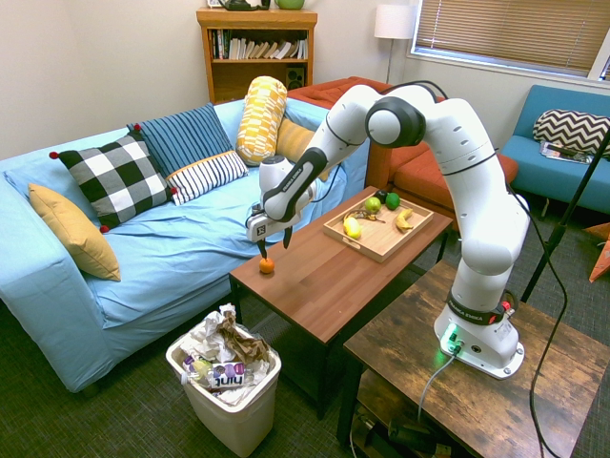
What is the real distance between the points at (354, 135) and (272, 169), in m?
0.293
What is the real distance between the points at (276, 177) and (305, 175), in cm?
17.2
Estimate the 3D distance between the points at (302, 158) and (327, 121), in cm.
10.7
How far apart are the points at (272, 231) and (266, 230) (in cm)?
2.5
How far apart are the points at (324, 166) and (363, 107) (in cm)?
16.8
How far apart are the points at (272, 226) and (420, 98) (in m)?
0.603
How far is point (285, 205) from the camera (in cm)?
100.8
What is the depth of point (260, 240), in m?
1.222
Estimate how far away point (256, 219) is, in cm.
116.5
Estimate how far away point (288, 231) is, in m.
1.285
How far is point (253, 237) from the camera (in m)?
1.181
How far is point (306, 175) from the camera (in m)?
0.948
